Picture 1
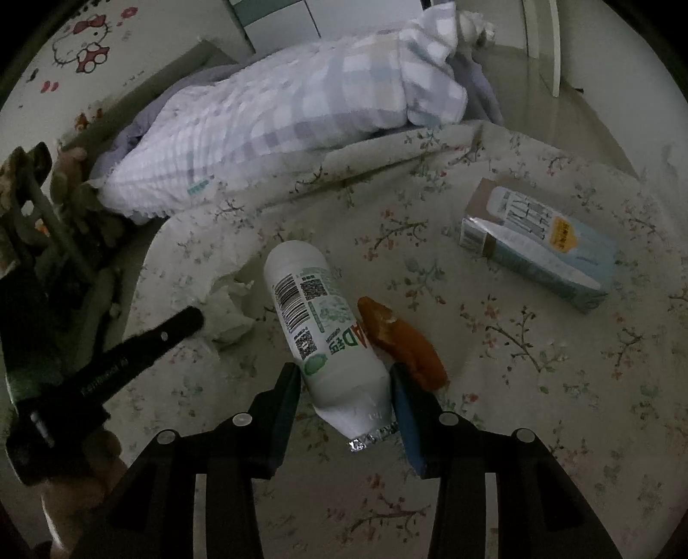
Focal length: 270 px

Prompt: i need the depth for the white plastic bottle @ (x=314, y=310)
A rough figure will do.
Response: 0.12 metres.

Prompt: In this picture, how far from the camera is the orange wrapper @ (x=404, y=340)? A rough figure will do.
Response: 0.15 metres.

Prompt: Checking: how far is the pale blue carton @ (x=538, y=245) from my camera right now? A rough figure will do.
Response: 0.13 metres.

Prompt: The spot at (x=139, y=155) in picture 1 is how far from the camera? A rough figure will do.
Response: 0.49 metres.

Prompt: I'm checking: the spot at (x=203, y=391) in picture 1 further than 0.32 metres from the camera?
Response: Nope.

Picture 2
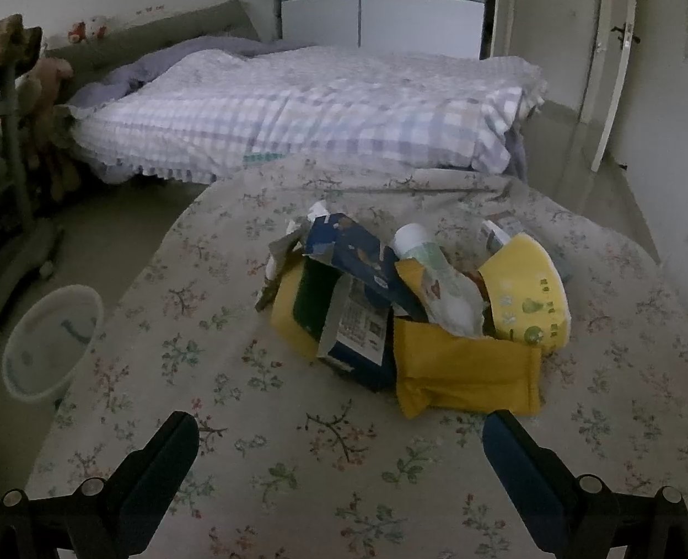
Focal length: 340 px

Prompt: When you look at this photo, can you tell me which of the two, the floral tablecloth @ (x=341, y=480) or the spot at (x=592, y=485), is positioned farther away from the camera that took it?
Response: The floral tablecloth @ (x=341, y=480).

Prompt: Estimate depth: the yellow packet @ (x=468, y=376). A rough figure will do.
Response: 0.23 metres.

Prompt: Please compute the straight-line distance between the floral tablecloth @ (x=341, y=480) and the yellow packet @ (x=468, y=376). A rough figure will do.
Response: 0.12 metres.

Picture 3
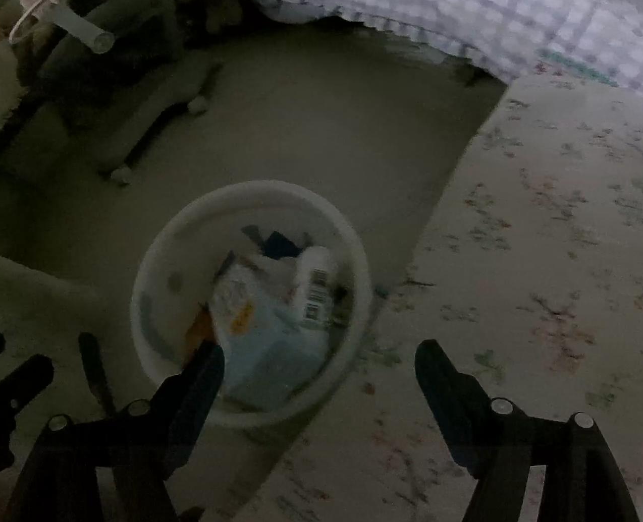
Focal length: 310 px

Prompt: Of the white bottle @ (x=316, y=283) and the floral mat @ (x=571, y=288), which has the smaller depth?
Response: The floral mat.

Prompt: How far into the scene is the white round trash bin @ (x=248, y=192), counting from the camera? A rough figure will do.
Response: 0.24 metres.

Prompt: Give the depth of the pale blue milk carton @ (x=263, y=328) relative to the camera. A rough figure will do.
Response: 0.18 metres.

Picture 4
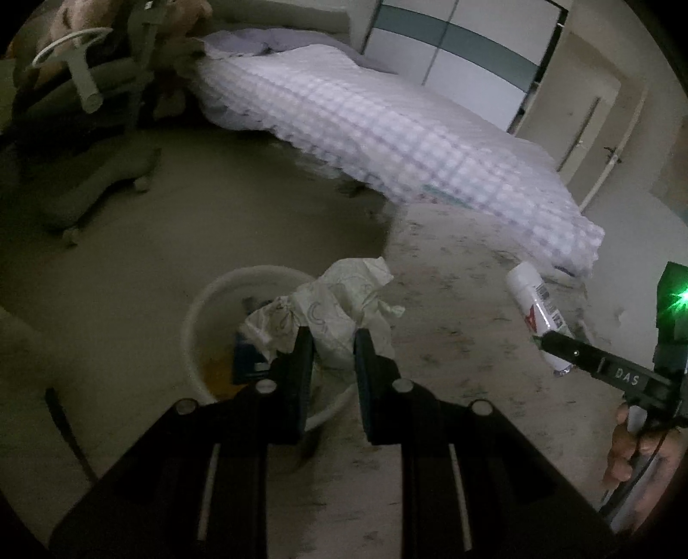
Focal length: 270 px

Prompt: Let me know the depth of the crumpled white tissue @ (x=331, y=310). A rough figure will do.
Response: 0.12 metres.

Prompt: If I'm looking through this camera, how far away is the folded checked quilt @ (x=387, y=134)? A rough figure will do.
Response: 0.54 metres.

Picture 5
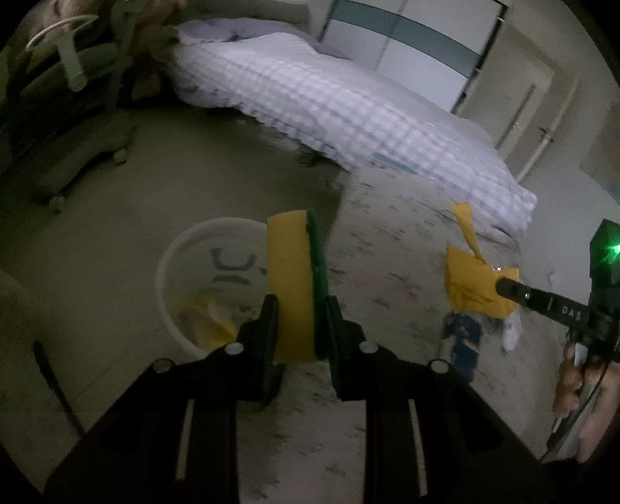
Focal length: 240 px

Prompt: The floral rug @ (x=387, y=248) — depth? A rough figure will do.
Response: 0.33 metres.

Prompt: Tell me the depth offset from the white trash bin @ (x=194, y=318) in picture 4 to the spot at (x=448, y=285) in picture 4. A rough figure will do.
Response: 0.11 metres.

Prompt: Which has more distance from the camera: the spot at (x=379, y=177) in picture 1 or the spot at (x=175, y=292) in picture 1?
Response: The spot at (x=175, y=292) in picture 1.

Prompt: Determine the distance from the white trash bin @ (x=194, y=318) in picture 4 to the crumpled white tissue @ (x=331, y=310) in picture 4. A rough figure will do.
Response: 0.18 metres.

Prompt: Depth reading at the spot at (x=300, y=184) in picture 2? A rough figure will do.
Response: 0.45 metres.

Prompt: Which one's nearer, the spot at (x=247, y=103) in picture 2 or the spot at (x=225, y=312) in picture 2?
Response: The spot at (x=225, y=312) in picture 2.

